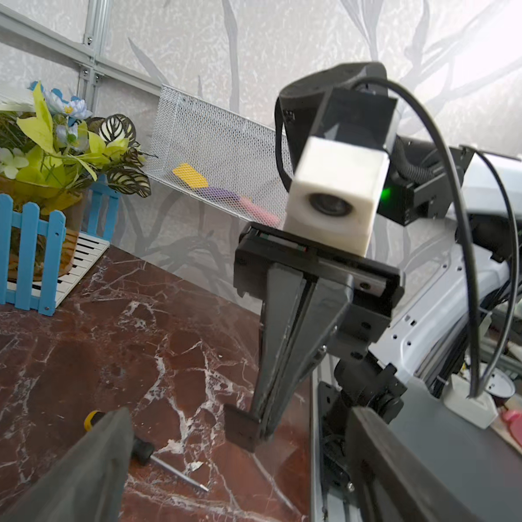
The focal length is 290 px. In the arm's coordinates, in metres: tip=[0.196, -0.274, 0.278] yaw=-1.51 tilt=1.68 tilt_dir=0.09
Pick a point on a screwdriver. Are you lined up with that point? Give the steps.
Screwdriver: at (142, 448)
Where the gripper would land, going straight down: below the picture
Offset right in the picture ≈ -0.031 m
Offset up in the picture ≈ 0.173 m
Picture right, in the arm's axes = (cos(yaw), sin(yaw)) = (cos(-1.51), sin(-1.51)) = (0.061, -0.998)
Picture up, in the arm's axes = (-sin(yaw), cos(yaw)) = (0.998, 0.061)
Move = offset right · picture right + offset up · picture up = -0.031 · (0.061, -0.998) + 0.173 · (0.998, 0.061) = (0.171, 0.041) m
New position = tip + move = (0.196, -0.274) + (0.171, 0.041) = (0.367, -0.233) m
Distance to move = √(0.171² + 0.041²) = 0.176 m
Lined up (within 0.02 m)? 0.176 ≥ 0.02, so no
